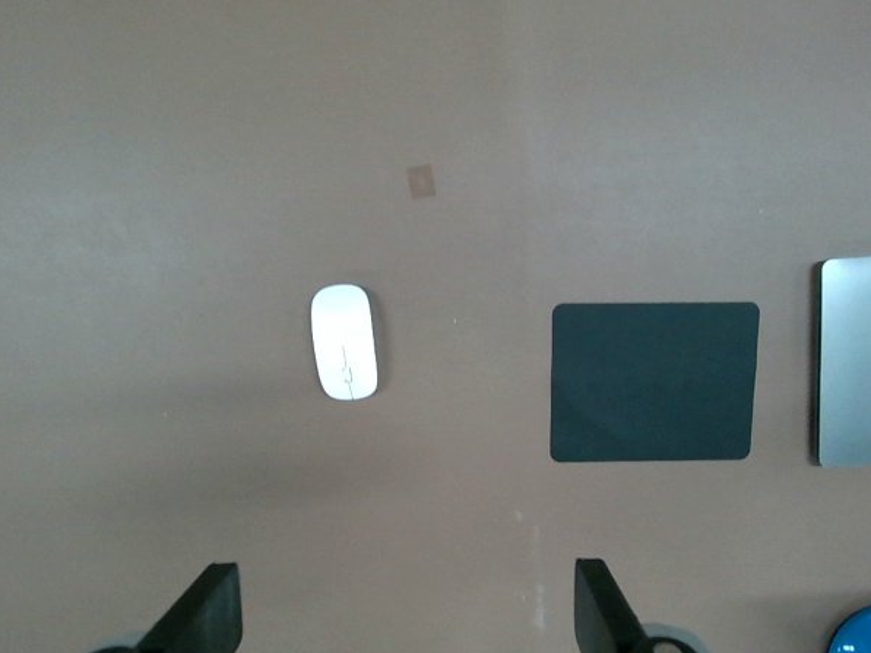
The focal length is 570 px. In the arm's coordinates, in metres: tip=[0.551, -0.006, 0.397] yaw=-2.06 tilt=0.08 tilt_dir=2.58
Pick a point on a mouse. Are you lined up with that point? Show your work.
Mouse: at (342, 320)
Going straight down, the gripper lands at: (438, 352)
Error right in the image: about -0.091 m
Error up in the image: about 0.035 m
Image right, in the arm's axes = (cos(yaw), sin(yaw)) = (cos(-2.06), sin(-2.06)) = (-0.470, -0.883)
Image up, in the arm's axes = (-sin(yaw), cos(yaw)) = (0.883, -0.470)
Move = error right * image right + error up * image up = -0.091 * (-0.470, -0.883) + 0.035 * (0.883, -0.470) = (0.074, 0.064) m
Goal = tip + move = (0.551, -0.006) + (0.074, 0.064) = (0.625, 0.058) m
Length of the move = sqrt(0.074^2 + 0.064^2) = 0.098 m
Lined up (within 0.02 m)? 0.098 >= 0.02, so no
